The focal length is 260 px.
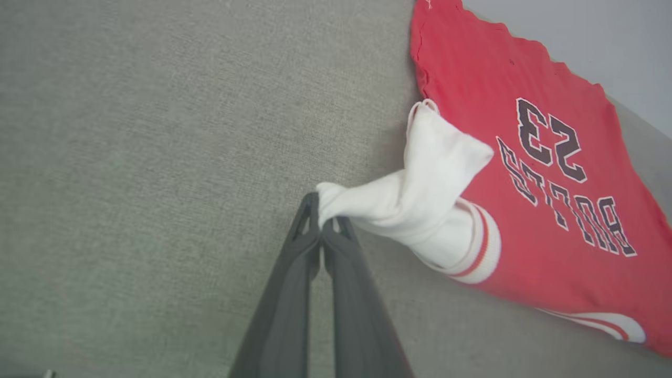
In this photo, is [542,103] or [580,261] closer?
[580,261]

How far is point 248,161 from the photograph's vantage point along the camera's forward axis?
165 mm

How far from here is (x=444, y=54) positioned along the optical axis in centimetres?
26.7

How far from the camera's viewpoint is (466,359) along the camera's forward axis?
6.75 inches

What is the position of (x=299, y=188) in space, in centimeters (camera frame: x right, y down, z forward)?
(-2.3, 0.5, 16.9)

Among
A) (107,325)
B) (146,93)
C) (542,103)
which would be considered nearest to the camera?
(107,325)

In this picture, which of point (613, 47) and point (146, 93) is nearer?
point (146, 93)

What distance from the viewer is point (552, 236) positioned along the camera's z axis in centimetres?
21.1

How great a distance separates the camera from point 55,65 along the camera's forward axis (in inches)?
6.03

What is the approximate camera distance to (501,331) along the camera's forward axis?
18.3cm

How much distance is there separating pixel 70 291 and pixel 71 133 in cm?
8.7

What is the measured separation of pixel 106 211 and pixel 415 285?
7.52 inches

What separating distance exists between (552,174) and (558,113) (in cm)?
10.5

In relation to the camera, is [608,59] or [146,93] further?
[608,59]

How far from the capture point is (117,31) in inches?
6.82

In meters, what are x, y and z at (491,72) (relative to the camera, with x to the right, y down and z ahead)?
(0.178, -0.123, 0.285)

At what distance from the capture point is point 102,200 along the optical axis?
0.445ft

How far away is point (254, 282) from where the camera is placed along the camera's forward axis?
0.146 metres

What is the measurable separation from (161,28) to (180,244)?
160mm

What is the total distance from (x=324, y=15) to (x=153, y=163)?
0.196 metres

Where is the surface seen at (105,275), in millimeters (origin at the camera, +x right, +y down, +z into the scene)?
(-117, 48, 127)

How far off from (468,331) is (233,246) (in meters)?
0.169

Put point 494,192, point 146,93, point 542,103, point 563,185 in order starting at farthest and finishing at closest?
1. point 542,103
2. point 563,185
3. point 494,192
4. point 146,93
